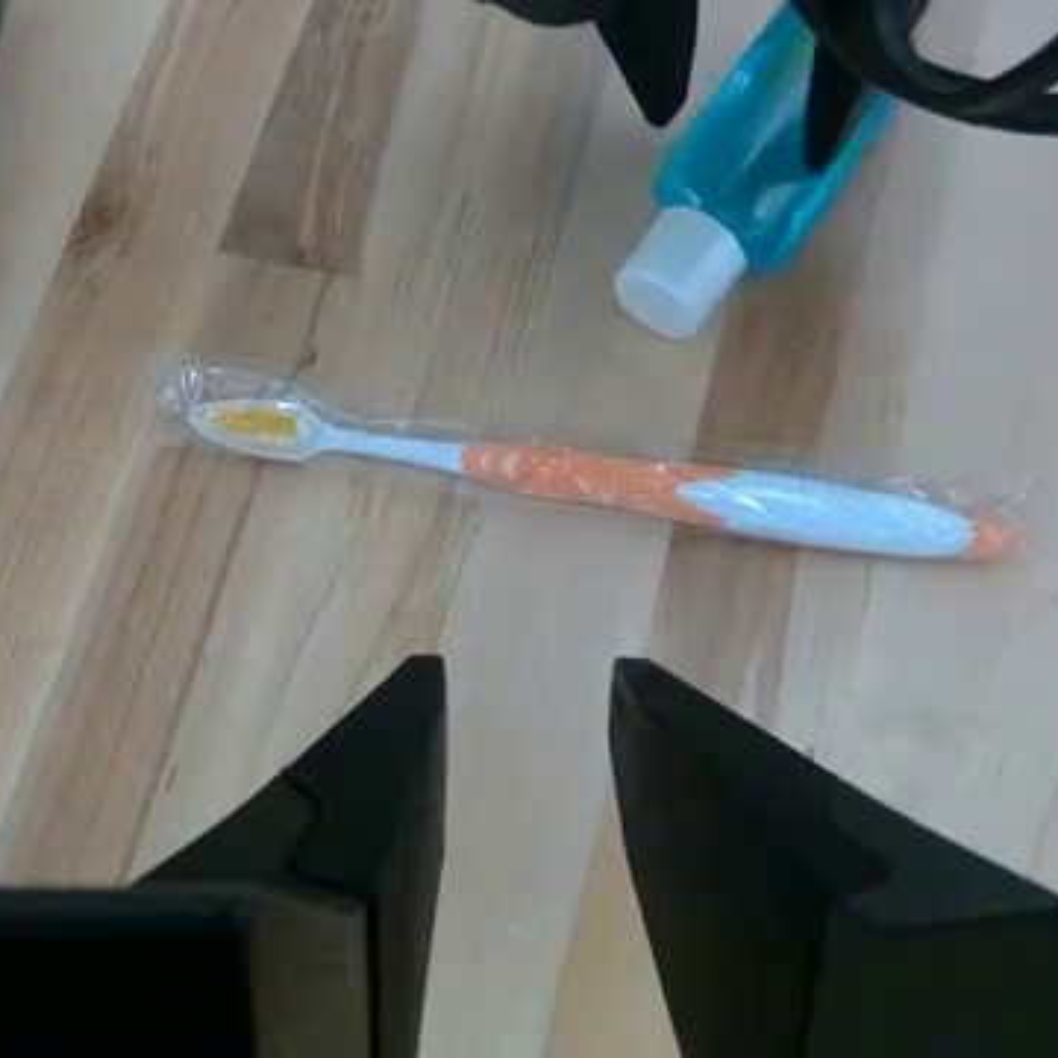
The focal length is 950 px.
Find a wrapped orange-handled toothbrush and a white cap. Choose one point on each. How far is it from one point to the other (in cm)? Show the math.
Wrapped orange-handled toothbrush: at (615, 480), depth ≈ 21.5 cm
White cap: at (689, 274), depth ≈ 20.9 cm
Gap across the image ≈ 4.8 cm
Depth gap = 21.5 - 20.9 = 0.6 cm
Straight-line distance = √(gap across the image² + depth gap²) = √(4.8² + 0.6²) = 4.8 cm
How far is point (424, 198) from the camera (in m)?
0.25
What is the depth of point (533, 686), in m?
0.21
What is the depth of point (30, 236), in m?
0.26
